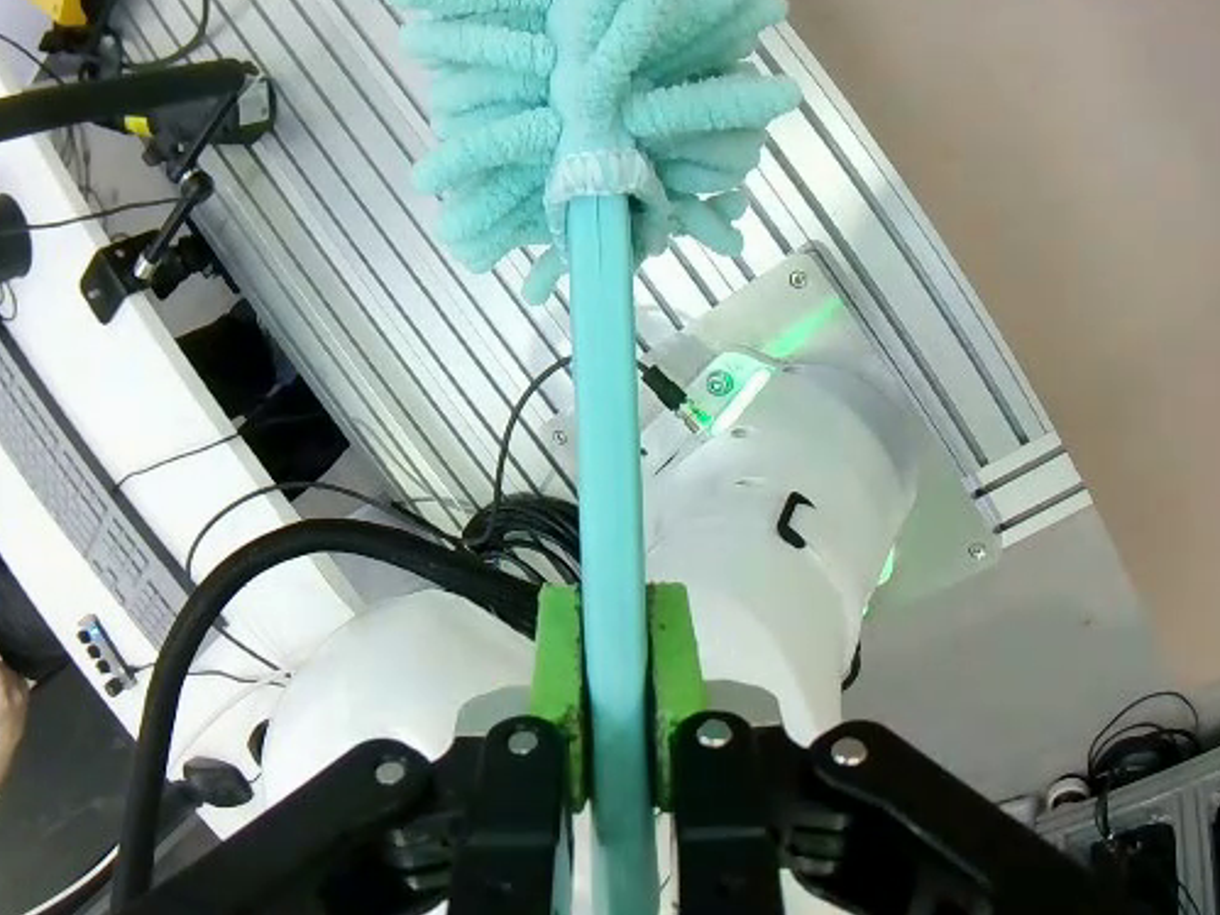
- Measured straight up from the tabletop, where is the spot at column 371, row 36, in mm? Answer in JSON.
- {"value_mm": 0}
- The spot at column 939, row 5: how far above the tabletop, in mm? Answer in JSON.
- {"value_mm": 141}
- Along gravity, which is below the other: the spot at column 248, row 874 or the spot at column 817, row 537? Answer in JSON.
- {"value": "spot at column 817, row 537"}
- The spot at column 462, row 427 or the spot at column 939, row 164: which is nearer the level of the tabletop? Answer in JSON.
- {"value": "spot at column 462, row 427"}
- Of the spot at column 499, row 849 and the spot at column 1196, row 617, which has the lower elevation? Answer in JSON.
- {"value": "spot at column 1196, row 617"}
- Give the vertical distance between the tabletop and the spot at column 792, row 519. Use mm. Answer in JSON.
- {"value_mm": 161}
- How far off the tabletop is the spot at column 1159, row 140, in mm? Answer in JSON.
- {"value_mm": 141}
